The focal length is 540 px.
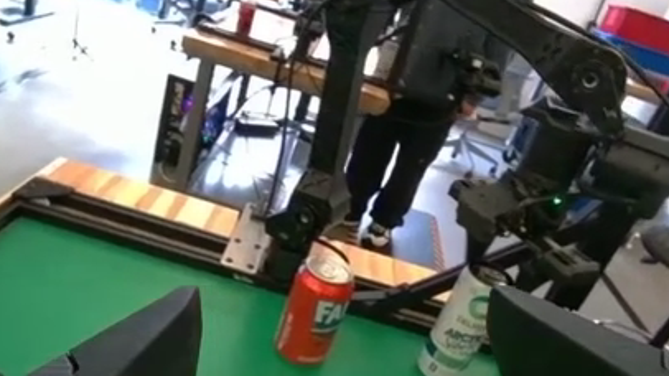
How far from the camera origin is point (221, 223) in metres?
0.817

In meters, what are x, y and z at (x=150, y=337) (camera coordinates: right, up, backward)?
(-0.028, -0.022, -0.077)

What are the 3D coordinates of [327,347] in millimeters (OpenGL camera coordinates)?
(-10, -180, -597)

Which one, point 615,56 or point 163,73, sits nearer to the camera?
point 615,56

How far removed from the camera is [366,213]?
256.4cm

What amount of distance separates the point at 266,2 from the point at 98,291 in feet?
5.883

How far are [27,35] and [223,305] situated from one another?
4.049 meters

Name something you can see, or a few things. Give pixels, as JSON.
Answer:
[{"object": "person", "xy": [453, 20]}]

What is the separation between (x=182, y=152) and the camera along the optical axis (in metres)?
2.145

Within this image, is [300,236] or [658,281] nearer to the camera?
[300,236]

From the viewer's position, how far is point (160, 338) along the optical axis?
3.10 inches

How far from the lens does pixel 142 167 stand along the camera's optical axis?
260.4 centimetres

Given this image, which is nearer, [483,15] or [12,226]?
[483,15]

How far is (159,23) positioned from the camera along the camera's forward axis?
4274 mm

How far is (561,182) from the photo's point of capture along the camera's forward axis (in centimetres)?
54.6

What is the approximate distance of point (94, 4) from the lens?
14.422 feet

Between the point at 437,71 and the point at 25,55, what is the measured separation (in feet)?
9.621

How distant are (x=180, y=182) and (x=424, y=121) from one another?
3.455 ft
